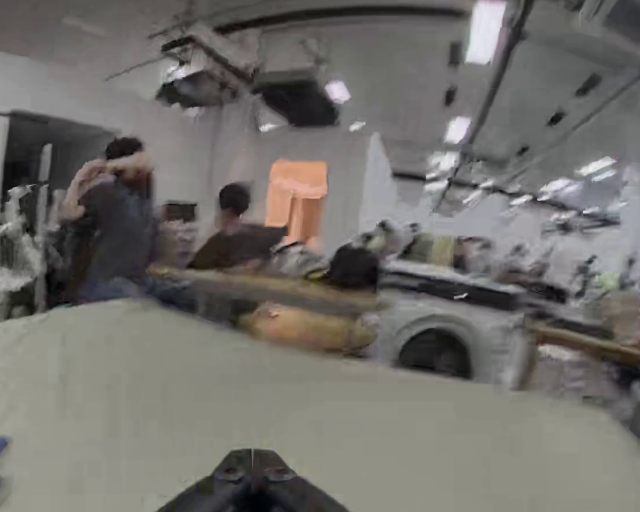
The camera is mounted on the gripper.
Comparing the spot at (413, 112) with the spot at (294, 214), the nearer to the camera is the spot at (294, 214).
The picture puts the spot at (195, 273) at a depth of 126 cm.
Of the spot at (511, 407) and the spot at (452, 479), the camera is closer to the spot at (452, 479).
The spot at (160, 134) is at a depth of 497 cm.
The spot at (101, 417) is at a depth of 43 cm.
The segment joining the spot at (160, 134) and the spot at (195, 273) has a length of 483 cm.
